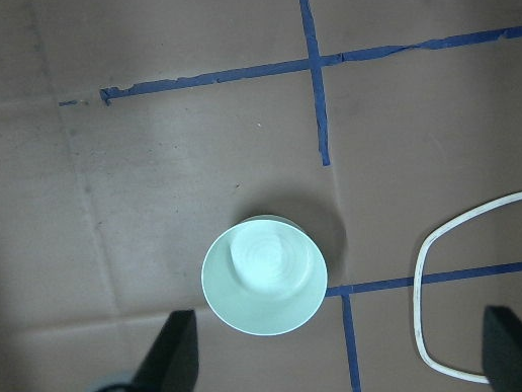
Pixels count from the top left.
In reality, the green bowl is 11.8 cm wide.
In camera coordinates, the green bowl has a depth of 48.6 cm.
